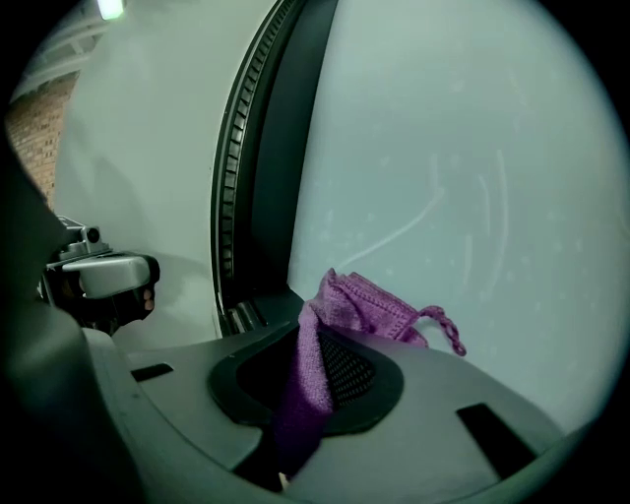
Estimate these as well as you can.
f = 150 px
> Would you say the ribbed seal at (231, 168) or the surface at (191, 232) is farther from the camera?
The surface at (191, 232)
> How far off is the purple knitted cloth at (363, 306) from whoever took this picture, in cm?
10.1 cm
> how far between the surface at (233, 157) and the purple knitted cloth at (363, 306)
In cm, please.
17.4 cm
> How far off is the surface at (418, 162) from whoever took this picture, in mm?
74 mm
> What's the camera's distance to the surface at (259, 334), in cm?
8.1 cm
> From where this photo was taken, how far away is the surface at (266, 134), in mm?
126 mm
